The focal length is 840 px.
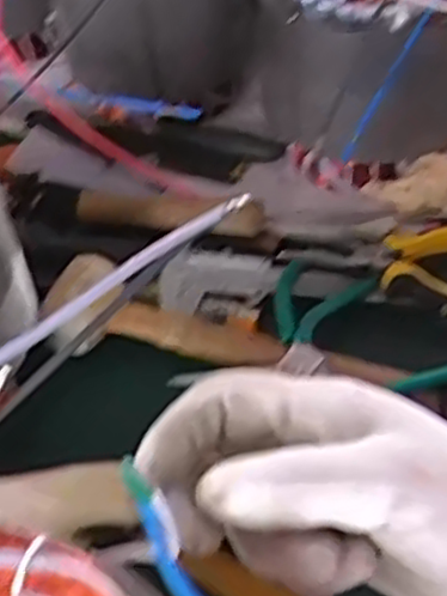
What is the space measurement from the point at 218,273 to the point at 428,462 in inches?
11.68

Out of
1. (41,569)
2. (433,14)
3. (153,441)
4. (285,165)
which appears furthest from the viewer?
(285,165)

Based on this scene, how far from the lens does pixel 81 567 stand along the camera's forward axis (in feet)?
0.813

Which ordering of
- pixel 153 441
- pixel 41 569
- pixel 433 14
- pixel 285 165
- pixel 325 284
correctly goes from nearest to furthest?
pixel 41 569 < pixel 153 441 < pixel 433 14 < pixel 325 284 < pixel 285 165

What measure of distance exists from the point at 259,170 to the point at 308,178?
38mm

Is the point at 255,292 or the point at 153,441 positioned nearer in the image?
the point at 153,441

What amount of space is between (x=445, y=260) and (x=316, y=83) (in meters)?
0.148

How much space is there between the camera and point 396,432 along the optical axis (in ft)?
0.901

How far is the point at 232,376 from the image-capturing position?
301 millimetres

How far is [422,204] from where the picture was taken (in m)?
0.560

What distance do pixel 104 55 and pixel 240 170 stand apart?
0.459ft

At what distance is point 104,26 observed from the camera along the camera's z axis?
2.054 feet

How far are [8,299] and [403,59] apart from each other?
280 millimetres

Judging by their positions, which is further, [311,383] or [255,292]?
[255,292]

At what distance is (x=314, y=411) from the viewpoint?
11.30 inches

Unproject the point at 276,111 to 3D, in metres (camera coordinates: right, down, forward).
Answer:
(0.039, -0.137, 0.613)

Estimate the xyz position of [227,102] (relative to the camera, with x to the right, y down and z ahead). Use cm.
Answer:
(0.4, -16.5, 70.2)

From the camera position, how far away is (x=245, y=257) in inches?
21.67

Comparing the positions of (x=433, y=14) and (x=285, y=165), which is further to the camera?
(x=285, y=165)

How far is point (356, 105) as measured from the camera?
1.857 ft

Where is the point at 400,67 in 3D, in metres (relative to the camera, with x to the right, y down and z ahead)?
(0.113, -0.146, 0.527)

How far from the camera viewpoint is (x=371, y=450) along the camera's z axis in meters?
0.266
